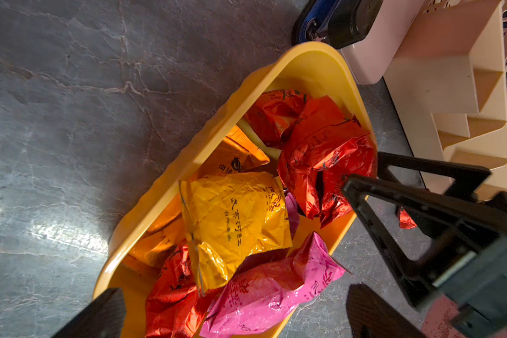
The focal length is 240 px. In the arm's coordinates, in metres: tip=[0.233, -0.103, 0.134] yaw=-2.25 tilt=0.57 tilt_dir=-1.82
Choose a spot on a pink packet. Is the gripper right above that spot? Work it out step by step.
Pink packet: at (261, 295)
Where the gripper would land: (203, 251)
Gap right in the picture ~ 0.047 m
Gap up in the picture ~ -0.056 m
Picture right, in the arm's axes = (cos(yaw), sin(yaw)) = (cos(-2.25), sin(-2.25)) = (-0.628, -0.778)
Picture up, in the arm's axes = (-sin(yaw), cos(yaw)) = (0.778, -0.628)
Move = gap right * picture right + gap up * picture up = 0.047 * (-0.628, -0.778) + (-0.056) * (0.778, -0.628) = (-0.073, -0.001) m
New position = tip + move = (0.233, -0.103) + (-0.073, -0.001) = (0.160, -0.104) m
Distance to move = sqrt((-0.073)**2 + (-0.001)**2) = 0.073 m
Lined up (within 0.02 m)? 0.073 >= 0.02, so no
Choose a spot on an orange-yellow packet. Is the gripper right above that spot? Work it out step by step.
Orange-yellow packet: at (235, 213)
Where the gripper would land: (203, 251)
Gap right in the picture ~ 0.025 m
Gap up in the picture ~ 0.012 m
Picture right, in the arm's axes = (cos(yaw), sin(yaw)) = (cos(-2.25), sin(-2.25)) = (-0.628, -0.778)
Picture up, in the arm's axes = (-sin(yaw), cos(yaw)) = (0.778, -0.628)
Move = gap right * picture right + gap up * picture up = 0.025 * (-0.628, -0.778) + 0.012 * (0.778, -0.628) = (-0.006, -0.027) m
New position = tip + move = (0.233, -0.103) + (-0.006, -0.027) = (0.227, -0.130) m
Distance to move = sqrt((-0.006)**2 + (-0.027)**2) = 0.028 m
Lined up (within 0.02 m)? 0.028 >= 0.02, so no
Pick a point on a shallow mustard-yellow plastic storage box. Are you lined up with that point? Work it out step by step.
Shallow mustard-yellow plastic storage box: at (312, 70)
Where the gripper would land: (203, 251)
Gap right in the picture ~ 0.117 m
Gap up in the picture ~ 0.096 m
Picture right, in the arm's axes = (cos(yaw), sin(yaw)) = (cos(-2.25), sin(-2.25)) = (-0.628, -0.778)
Picture up, in the arm's axes = (-sin(yaw), cos(yaw)) = (0.778, -0.628)
Move = gap right * picture right + gap up * picture up = 0.117 * (-0.628, -0.778) + 0.096 * (0.778, -0.628) = (0.001, -0.151) m
New position = tip + move = (0.233, -0.103) + (0.001, -0.151) = (0.234, -0.254) m
Distance to move = sqrt(0.001**2 + (-0.151)**2) = 0.151 m
Lined up (within 0.02 m)? 0.151 >= 0.02, so no
